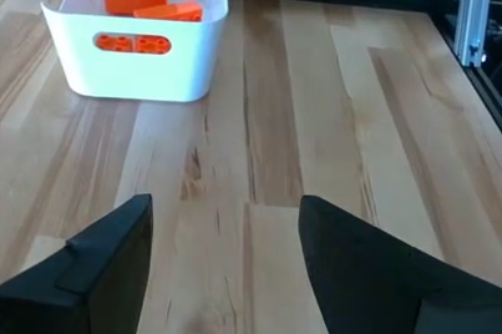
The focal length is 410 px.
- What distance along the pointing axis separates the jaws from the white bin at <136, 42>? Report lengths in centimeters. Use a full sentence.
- Looking down the gripper's axis, the fingertips are behind the white bin at <136, 42> by 21.4 centimeters.
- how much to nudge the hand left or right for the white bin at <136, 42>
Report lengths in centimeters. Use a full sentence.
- The TCP must translate sideways to align with the white bin at <136, 42>, by 5.6 centimeters left.
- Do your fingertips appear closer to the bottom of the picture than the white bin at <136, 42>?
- Yes.
